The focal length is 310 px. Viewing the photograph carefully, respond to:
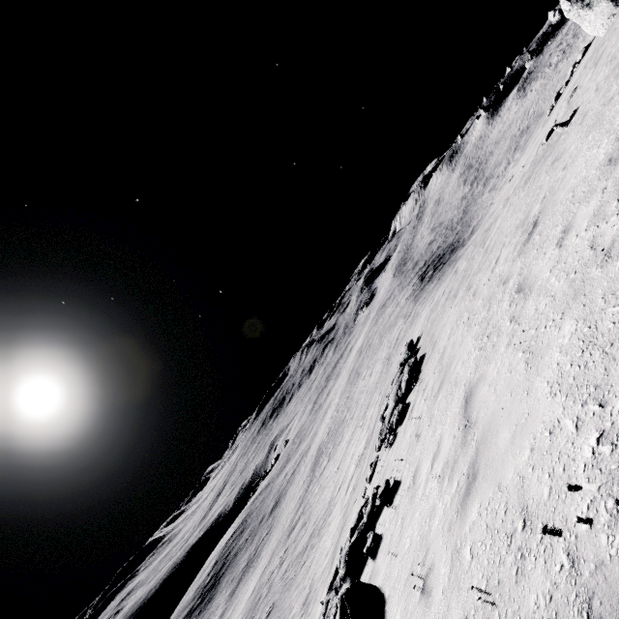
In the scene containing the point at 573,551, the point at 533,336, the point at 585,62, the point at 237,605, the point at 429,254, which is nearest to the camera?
the point at 573,551

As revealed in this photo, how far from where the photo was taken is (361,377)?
132ft

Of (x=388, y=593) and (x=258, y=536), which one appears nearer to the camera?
(x=388, y=593)

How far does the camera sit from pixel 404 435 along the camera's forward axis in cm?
950

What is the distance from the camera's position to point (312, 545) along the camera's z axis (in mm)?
22406

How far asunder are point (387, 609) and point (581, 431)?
4.27 meters

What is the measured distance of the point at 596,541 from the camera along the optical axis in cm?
176

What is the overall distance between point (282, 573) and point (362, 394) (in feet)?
56.3

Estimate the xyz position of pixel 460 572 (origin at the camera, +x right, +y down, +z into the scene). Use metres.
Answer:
(1.48, 2.58, 3.04)

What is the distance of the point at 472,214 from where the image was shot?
48844 mm

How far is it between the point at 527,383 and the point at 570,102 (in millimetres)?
16378

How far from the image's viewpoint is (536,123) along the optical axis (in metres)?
45.8

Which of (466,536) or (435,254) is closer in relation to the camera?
(466,536)

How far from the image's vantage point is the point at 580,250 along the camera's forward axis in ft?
13.0

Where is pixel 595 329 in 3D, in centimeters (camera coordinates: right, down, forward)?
(257, 18, 279)

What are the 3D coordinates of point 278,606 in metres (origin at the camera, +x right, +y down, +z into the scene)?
(-2.14, 20.22, 21.05)

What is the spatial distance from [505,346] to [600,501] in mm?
3228

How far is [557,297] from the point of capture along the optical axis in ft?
12.8

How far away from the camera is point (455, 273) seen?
760 inches

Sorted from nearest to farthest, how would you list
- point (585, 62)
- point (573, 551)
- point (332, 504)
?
1. point (573, 551)
2. point (585, 62)
3. point (332, 504)

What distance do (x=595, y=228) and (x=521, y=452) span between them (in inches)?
118

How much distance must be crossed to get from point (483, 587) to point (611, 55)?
44.5 feet

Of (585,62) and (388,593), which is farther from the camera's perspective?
(585,62)
